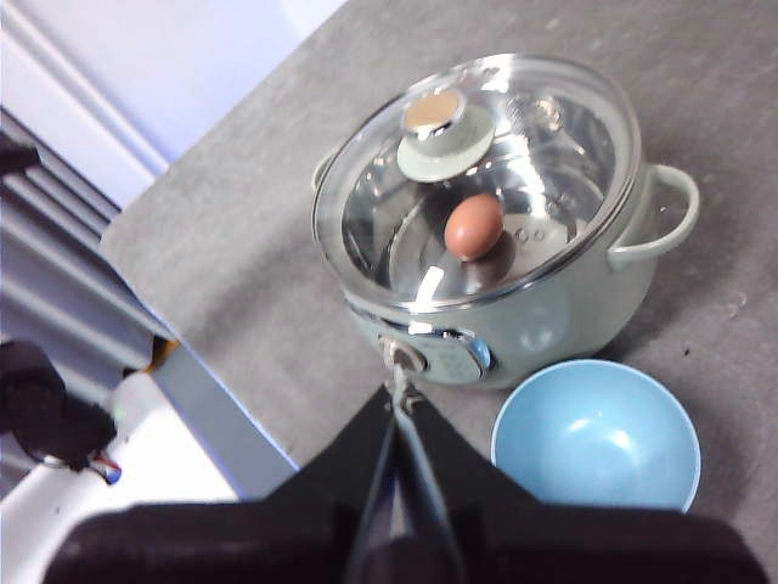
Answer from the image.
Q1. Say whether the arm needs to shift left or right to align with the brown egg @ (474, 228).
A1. Right.

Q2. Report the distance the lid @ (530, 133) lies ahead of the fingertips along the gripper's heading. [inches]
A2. 14 inches.

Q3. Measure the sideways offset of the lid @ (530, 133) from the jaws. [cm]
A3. Right 11 centimeters.

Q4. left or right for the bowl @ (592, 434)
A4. Right.

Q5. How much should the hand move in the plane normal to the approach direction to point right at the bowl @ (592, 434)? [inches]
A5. Right 5 inches, down 6 inches.

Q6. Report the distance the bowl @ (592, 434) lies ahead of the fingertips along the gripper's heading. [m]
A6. 0.21 meters.

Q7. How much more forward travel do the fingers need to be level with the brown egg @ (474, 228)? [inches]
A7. 12 inches.

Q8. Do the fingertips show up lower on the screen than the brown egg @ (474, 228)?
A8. Yes.

